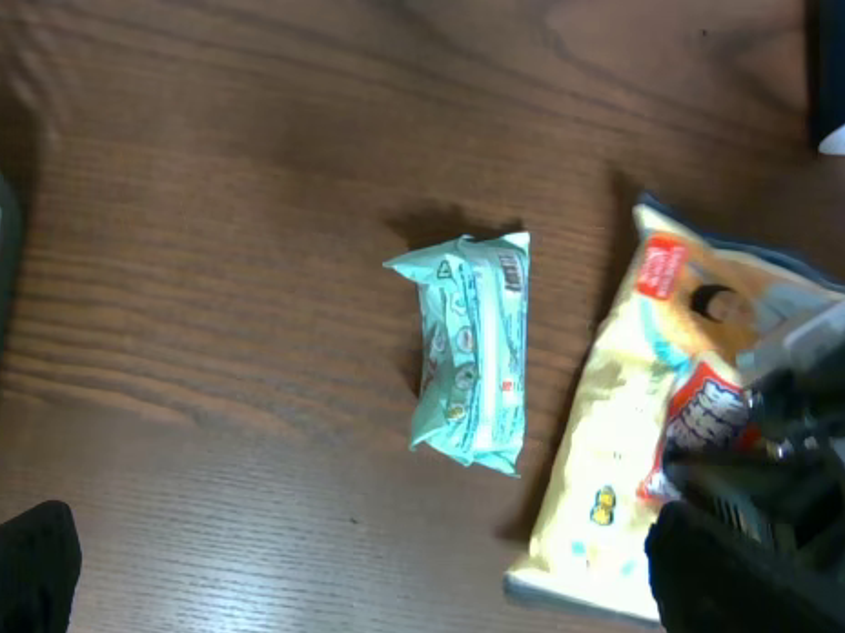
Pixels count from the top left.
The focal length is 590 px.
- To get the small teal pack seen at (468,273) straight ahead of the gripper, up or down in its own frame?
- down
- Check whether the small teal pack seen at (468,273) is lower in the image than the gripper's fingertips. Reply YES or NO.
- NO
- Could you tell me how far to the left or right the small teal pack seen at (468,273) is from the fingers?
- 5.3 centimetres to the right
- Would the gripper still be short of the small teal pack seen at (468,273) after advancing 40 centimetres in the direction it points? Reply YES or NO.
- NO
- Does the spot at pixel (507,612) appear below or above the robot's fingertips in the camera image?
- below
